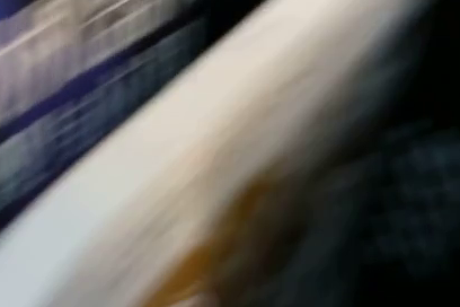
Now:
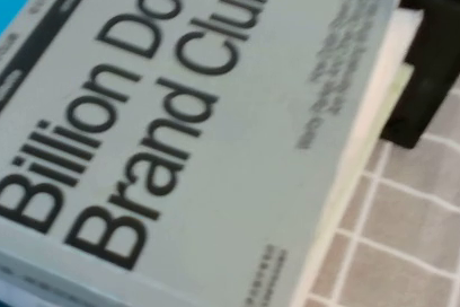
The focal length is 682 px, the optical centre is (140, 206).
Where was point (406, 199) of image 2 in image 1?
out of view
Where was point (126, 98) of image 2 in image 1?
out of view
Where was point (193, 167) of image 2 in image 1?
out of view
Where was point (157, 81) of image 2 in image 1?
out of view
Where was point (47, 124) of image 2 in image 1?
out of view
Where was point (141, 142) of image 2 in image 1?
out of view
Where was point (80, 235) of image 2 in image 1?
out of view
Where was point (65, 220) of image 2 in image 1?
out of view
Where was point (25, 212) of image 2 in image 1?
out of view
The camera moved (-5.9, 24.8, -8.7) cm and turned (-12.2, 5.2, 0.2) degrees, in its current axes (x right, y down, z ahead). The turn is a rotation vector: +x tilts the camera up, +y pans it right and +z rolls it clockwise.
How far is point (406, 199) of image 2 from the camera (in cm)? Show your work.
Same point in image 1: out of view, so can't triangulate
Depth by eye ~ 33.8 cm
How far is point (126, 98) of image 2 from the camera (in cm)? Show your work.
Same point in image 1: out of view, so can't triangulate
Depth by eye ~ 22.7 cm
